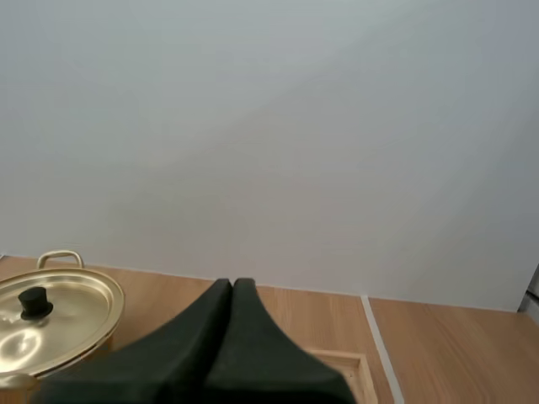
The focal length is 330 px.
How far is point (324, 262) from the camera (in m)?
0.53
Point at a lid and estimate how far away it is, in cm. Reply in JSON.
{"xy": [59, 313], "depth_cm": 33.8}
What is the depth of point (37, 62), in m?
0.44
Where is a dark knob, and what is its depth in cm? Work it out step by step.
Position in the image: (36, 306)
Endpoints: (33, 287), (38, 319)
Span in the image = sqrt((38 - 33)^2 + (319 - 287)^2) = 32 px
Real span ≈ 3.3 cm
Depth = focal length * real span / span in the image = 330 * 3.3 / 32 = 34.0 cm
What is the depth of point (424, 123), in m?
0.44
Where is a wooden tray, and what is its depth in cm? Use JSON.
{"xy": [350, 364], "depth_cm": 38.9}
